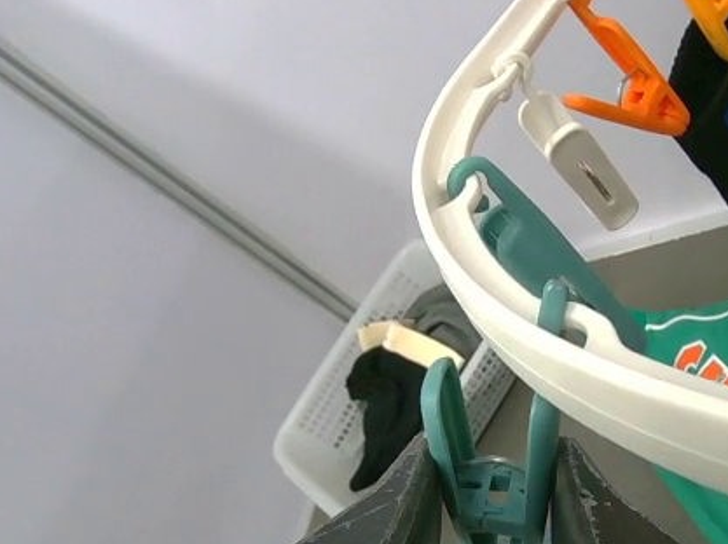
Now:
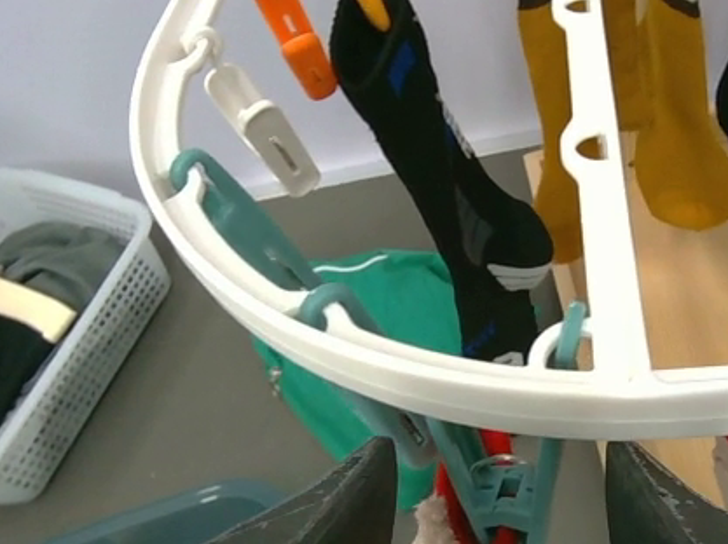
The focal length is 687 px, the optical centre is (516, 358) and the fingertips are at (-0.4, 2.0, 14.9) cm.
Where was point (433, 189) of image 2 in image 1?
out of view
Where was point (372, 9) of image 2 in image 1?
[719, 42]
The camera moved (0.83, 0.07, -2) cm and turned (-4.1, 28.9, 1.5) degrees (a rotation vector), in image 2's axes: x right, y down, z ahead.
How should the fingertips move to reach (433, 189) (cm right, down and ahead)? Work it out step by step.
Same point in image 1: out of view, so can't triangulate
Estimated depth ≈ 38.4 cm
Right of the camera = (x - centre x) · depth / focal length = (433 - 516) · 38.4 / 687 = -4.6 cm
Down from the camera = (y - centre y) · depth / focal length = (189 - 358) · 38.4 / 687 = -9.4 cm
Offset = (right, down, depth) - fingertips = (-4.6, -9.4, 38.4) - (-0.4, 2.0, 14.9) = (-4.2, -11.4, 23.5) cm
Between the fingers? no
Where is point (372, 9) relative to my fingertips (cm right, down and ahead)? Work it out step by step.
Same point in image 1: (719, 42)
Lens distortion: small
With the camera's turn undone = (719, 42) rotated by (4.1, -28.9, -1.5) degrees = (356, -16)
Parallax in y = -16 - 9 = -25 px
Pixels from centre = -16 - 358 = -374 px
Depth = (focal length · move down - pixels from centre · move ahead) / parallax = (687 · 0.07 - (-374) · (-2)) / (-25) = (48.09 - 748) / (-25) = -699.91 / (-25) = 28.0 cm
Right of the camera ≈ -5.9 cm
Down from the camera ≈ -14.4 cm
Offset = (right, down, depth) - fingertips = (-5.9, -14.4, 28.0) - (-0.4, 2.0, 14.9) = (-5.5, -16.4, 13.1) cm
Between the fingers? no
